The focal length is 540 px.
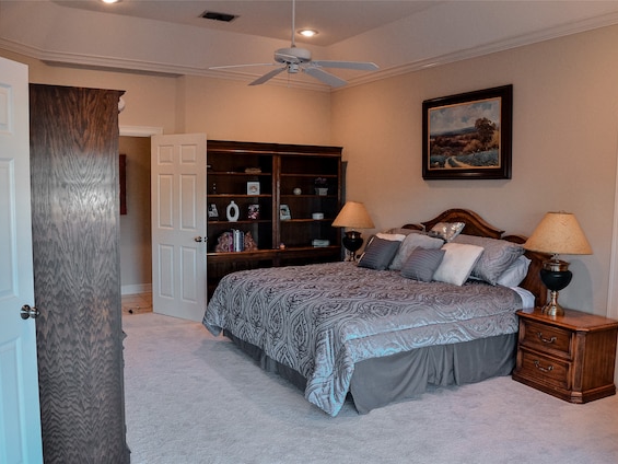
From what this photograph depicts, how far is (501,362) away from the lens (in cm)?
426

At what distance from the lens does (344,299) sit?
13.2ft

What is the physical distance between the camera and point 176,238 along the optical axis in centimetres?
620

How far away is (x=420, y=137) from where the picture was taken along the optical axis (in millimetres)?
5856

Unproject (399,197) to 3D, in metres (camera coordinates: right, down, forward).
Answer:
(1.03, -0.39, 6.15)

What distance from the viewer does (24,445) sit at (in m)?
2.50

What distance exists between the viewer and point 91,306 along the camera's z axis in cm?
263

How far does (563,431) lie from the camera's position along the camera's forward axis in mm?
3339

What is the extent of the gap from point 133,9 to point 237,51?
1.31m

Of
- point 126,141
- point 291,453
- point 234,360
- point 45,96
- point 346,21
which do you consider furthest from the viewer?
point 126,141

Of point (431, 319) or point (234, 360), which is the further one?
point (234, 360)

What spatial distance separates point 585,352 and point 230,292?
2909 millimetres

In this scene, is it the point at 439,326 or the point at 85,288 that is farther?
the point at 439,326

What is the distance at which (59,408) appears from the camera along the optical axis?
267cm

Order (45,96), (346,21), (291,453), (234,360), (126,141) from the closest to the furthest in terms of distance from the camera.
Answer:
1. (45,96)
2. (291,453)
3. (234,360)
4. (346,21)
5. (126,141)

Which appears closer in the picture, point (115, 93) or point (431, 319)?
point (115, 93)

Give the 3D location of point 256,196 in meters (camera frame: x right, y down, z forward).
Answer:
(-0.62, -0.42, 6.45)

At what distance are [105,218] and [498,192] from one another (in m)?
3.63

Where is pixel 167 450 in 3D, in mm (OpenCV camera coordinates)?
(-804, 1244, 3109)

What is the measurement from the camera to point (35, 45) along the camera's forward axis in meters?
5.42

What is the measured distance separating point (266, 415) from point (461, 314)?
157 cm

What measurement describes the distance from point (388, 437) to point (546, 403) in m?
1.29

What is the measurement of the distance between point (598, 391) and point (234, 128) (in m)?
4.71
